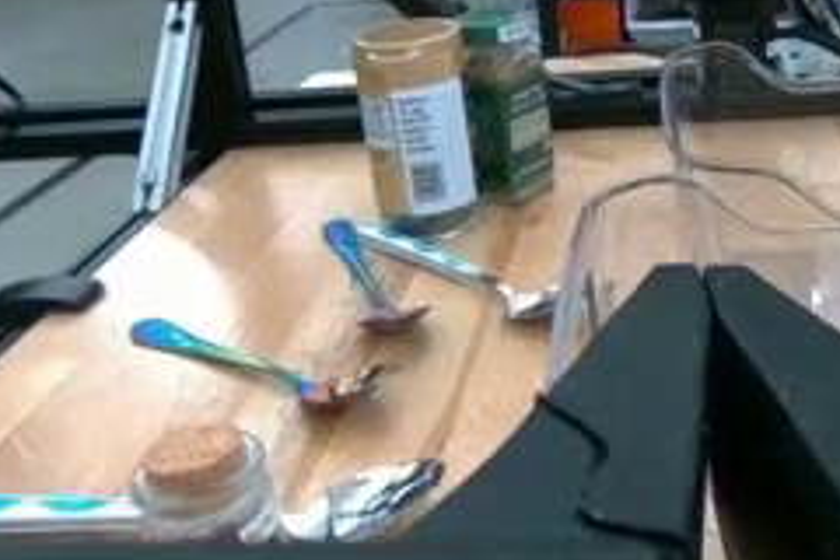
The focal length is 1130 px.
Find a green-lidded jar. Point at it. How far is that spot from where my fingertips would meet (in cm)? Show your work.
Where the fingertips would meet: at (697, 308), depth ~ 10.9 cm
Green-lidded jar: at (505, 89), depth ~ 62.8 cm
Forward = object depth - fingertip depth = 62.8 - 10.9 = 51.9 cm
Right of the fingertips ~ -5.6 cm
Down from the fingertips ~ -3.3 cm
Total distance = sqrt(forward**2 + right**2 + down**2) = sqrt(51.9**2 + (-5.6)**2 + (-3.3)**2) = 52.3 cm
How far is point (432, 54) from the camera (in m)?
0.589
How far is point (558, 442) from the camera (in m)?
0.069
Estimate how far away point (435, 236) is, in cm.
61.6
